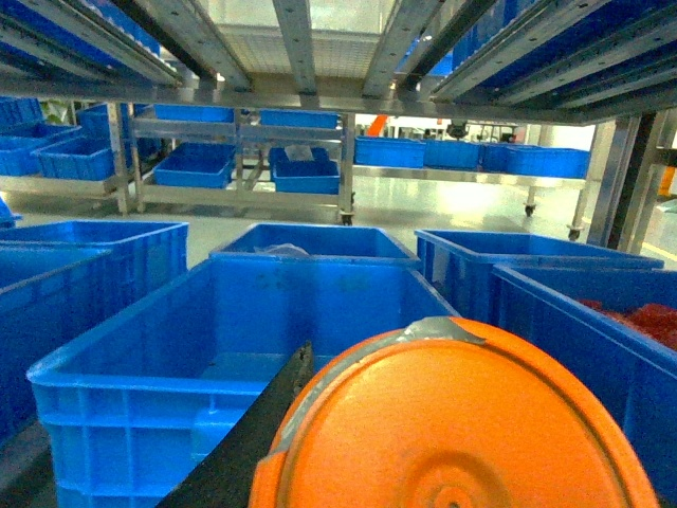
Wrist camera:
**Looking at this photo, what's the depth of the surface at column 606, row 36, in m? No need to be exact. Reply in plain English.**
The estimated depth of the surface at column 606, row 36 from the camera is 0.58 m.

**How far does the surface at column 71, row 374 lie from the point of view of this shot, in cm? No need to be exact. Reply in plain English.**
The depth of the surface at column 71, row 374 is 26 cm.

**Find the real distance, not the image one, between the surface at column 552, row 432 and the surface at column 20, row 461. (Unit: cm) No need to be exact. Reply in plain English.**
The direct distance between the surface at column 552, row 432 and the surface at column 20, row 461 works out to 49 cm.

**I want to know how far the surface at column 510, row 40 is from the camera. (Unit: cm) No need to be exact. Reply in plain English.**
The surface at column 510, row 40 sits 56 cm from the camera.

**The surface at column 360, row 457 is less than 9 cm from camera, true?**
yes

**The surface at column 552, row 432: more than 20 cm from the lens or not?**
no

